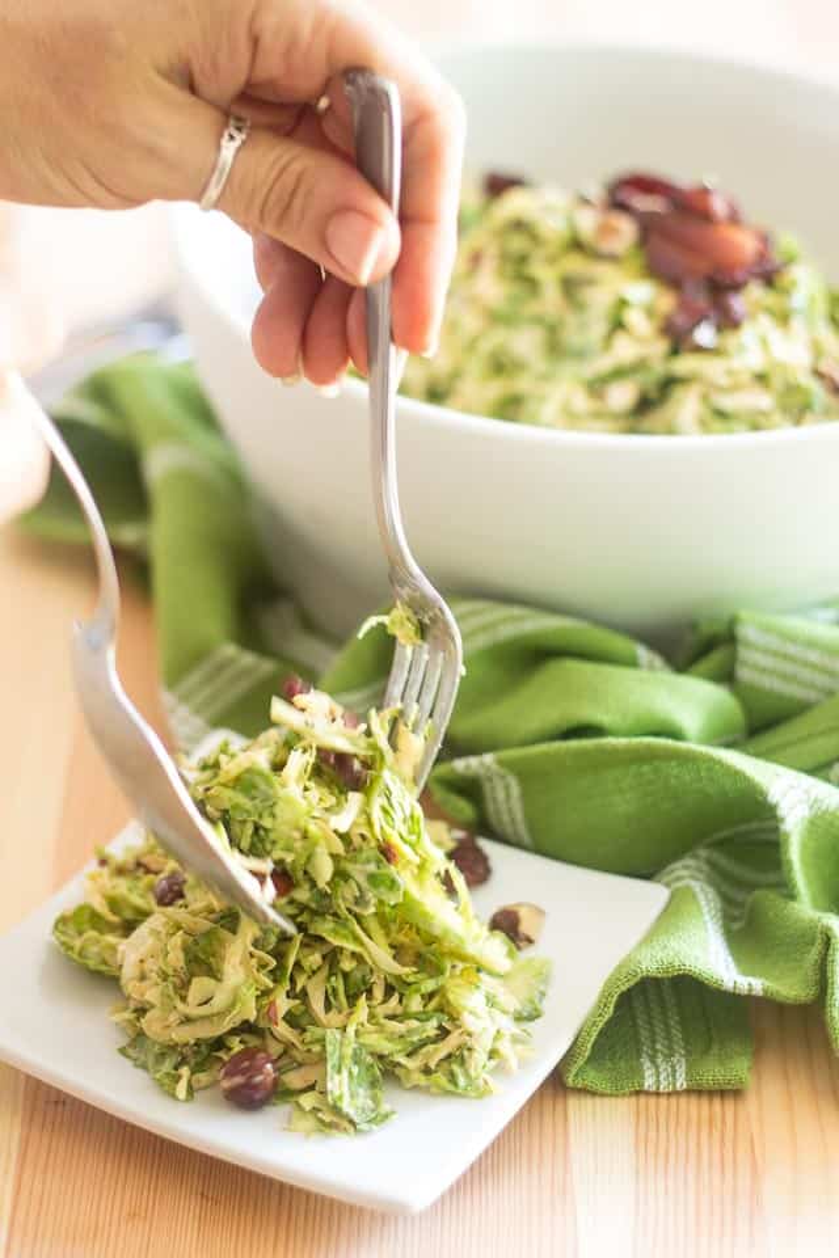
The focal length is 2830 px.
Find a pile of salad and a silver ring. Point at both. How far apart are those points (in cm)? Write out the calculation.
Pile of salad: pixel (345, 948), depth ≈ 67.9 cm
Silver ring: pixel (224, 159), depth ≈ 67.8 cm
Difference across the image ≈ 19.2 cm
Depth difference = 67.9 - 67.8 = 0.1 cm
Distance = √(difference across the image² + depth difference²) = √(19.2² + 0.1²) = 19.2 cm
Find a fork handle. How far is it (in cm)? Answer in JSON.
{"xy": [380, 345], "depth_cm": 68.7}
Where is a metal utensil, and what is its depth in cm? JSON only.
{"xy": [409, 583], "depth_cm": 71.0}
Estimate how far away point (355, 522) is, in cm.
82.1
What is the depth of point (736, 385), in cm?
84.1
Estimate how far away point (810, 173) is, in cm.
98.0
